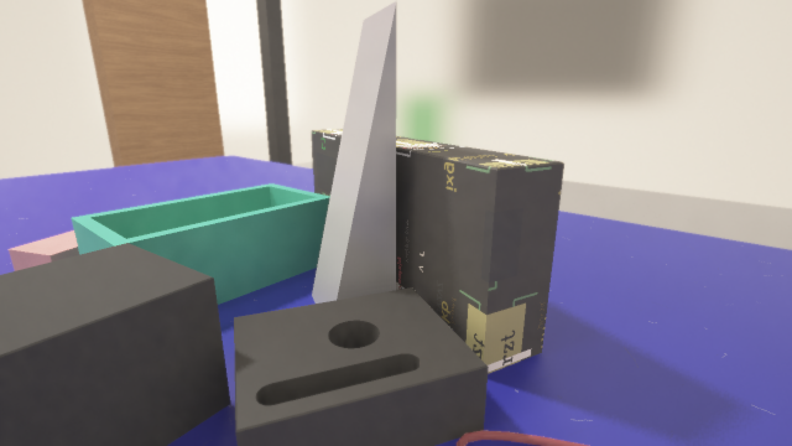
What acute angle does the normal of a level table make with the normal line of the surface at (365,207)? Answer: 90 degrees.
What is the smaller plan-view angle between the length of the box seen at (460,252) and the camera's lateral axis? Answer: 61 degrees.
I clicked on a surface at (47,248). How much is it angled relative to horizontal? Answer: 1 degree.
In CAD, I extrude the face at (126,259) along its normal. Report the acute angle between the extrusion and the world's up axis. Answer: 0 degrees.
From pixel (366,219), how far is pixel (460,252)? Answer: 5.3 cm.
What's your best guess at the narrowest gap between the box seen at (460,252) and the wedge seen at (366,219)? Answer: 0.5 cm.
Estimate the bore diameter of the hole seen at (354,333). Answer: 2.2 cm.
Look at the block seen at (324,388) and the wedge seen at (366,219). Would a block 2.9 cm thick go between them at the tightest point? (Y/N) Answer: N.
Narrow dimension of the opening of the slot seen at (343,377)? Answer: 1.1 cm.
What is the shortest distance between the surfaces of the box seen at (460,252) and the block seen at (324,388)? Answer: 1.1 cm.
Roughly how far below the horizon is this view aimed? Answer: 17 degrees.
